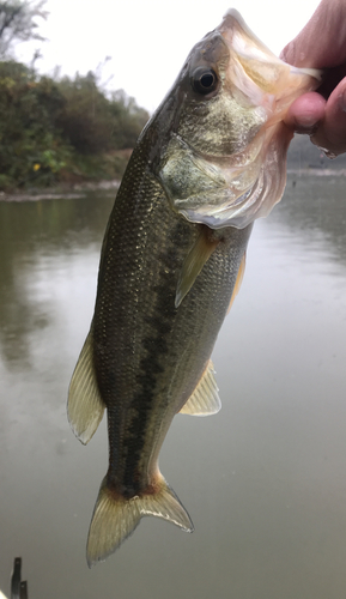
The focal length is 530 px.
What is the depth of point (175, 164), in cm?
28.6
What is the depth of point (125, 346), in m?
0.307
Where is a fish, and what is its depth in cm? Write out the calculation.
Pixel: (177, 264)
Edge pixels: (91, 561), (244, 24)
Apparent span = √((244 − 91)² + (561 − 24)²) = 558 px
True span ≈ 31.0 cm
Distance from the camera = focal length × true span / apparent span = 530 × 31.0 / 558 = 29.4 cm
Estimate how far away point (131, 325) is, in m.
0.302
